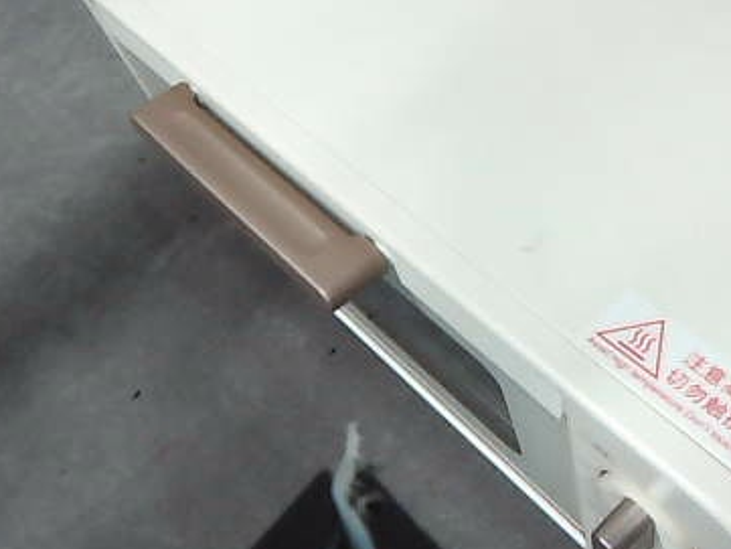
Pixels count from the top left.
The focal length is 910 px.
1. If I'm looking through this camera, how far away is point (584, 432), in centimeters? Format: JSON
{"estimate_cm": 27.1}
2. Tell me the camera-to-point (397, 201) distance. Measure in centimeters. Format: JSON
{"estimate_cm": 30.5}
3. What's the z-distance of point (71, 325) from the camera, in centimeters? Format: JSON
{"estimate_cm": 57.0}
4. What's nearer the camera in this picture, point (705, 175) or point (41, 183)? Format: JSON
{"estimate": "point (705, 175)"}
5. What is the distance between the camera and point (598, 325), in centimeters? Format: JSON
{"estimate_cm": 26.4}
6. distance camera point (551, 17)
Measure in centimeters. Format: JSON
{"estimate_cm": 32.9}
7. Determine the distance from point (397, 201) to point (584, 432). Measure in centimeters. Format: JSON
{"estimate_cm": 9.6}
